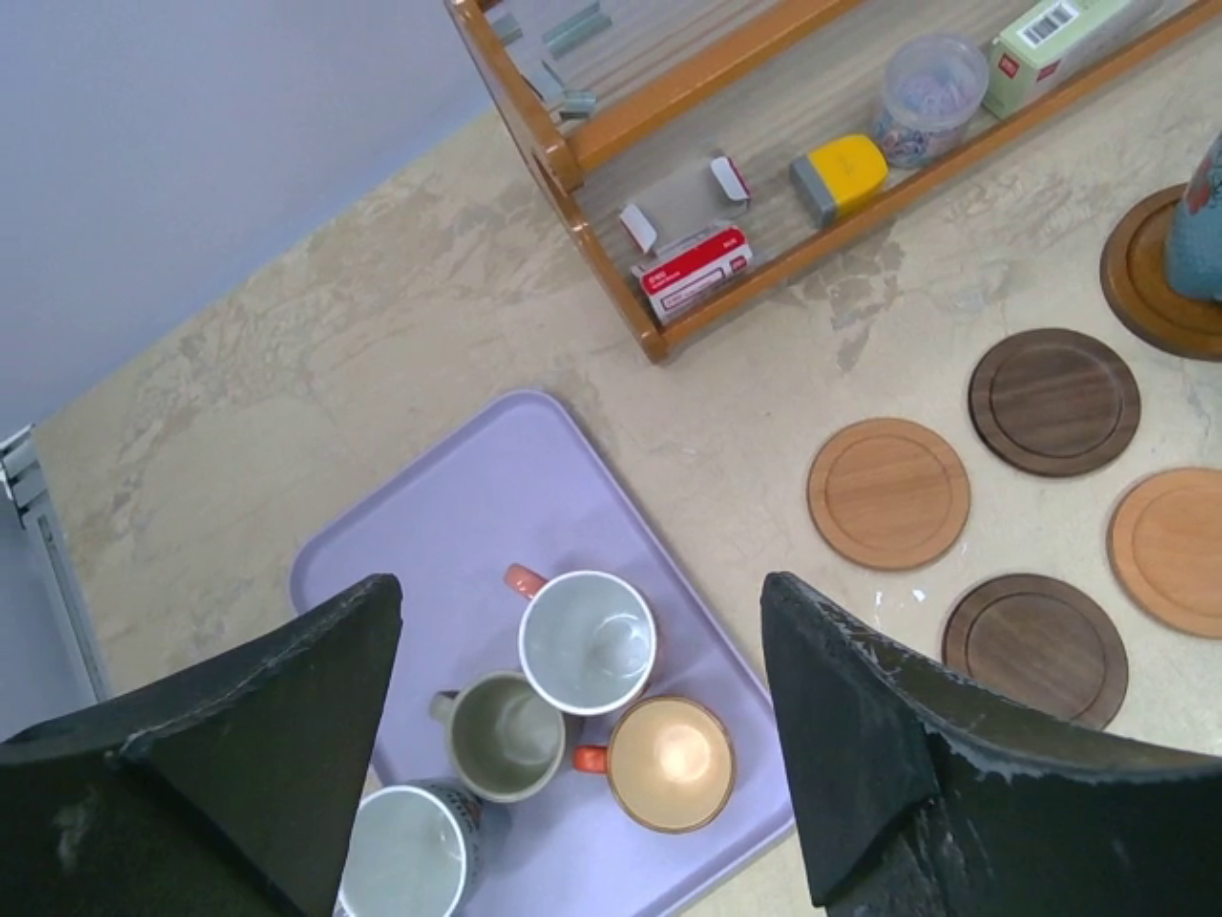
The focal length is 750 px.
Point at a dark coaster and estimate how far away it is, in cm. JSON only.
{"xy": [1033, 639], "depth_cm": 39.2}
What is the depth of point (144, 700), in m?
0.08
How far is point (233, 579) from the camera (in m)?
0.51
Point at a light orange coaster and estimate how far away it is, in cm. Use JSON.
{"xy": [888, 495], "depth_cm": 42.9}
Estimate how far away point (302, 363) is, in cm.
54.9
